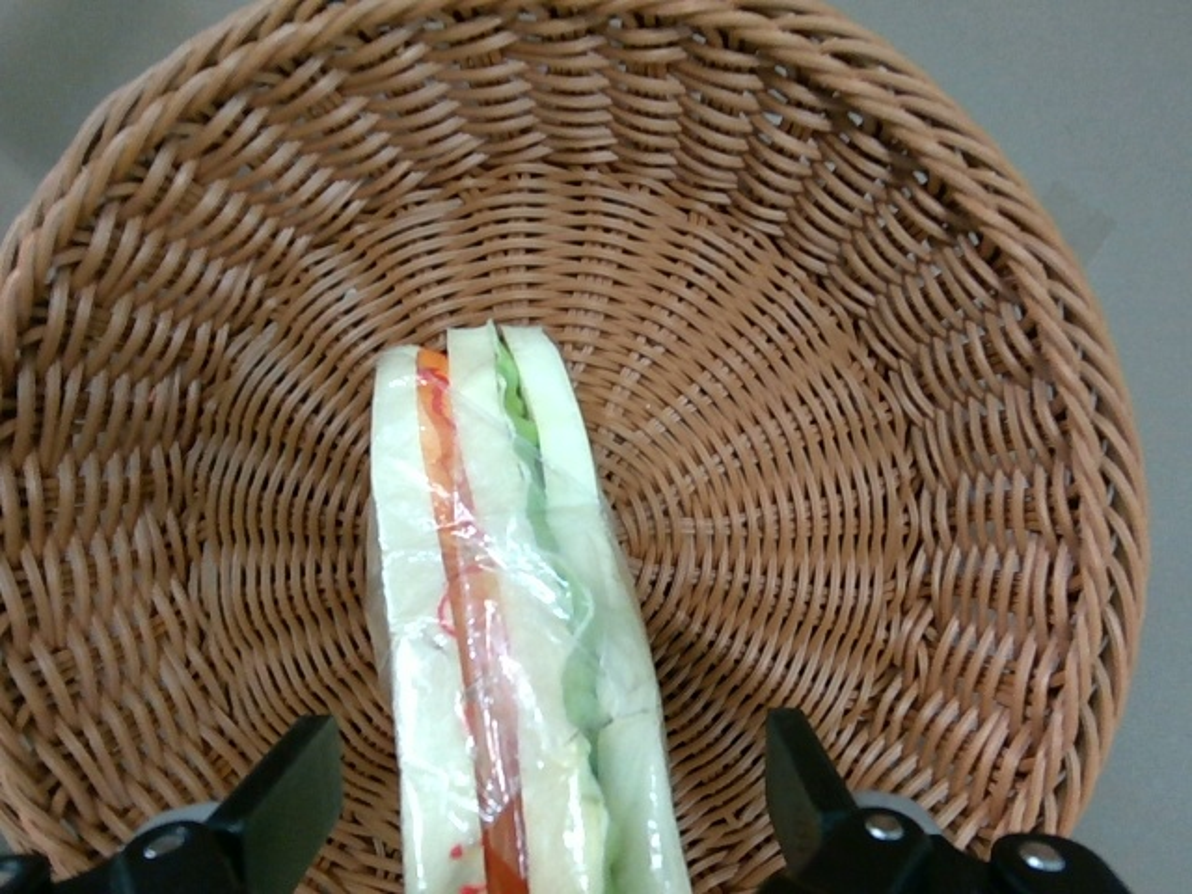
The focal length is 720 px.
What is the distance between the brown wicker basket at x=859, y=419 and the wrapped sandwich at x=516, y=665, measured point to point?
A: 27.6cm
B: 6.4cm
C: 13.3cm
C: 13.3cm
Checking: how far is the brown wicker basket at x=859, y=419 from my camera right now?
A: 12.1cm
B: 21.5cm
B: 21.5cm
